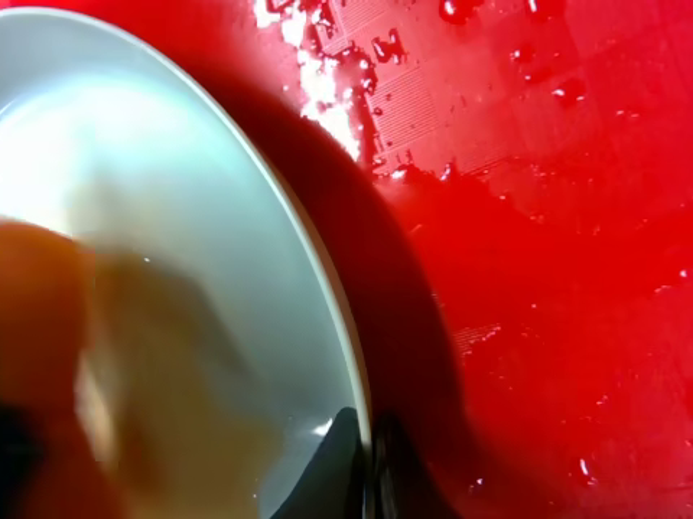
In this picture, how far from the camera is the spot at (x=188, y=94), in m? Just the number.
0.105
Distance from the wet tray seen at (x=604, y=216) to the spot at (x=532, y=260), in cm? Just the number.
1.4
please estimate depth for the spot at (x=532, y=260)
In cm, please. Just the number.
8.3
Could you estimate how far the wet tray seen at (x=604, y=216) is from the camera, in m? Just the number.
0.077
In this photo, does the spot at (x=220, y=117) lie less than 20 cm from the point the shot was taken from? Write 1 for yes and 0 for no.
1
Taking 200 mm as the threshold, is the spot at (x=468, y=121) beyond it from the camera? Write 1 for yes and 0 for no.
0
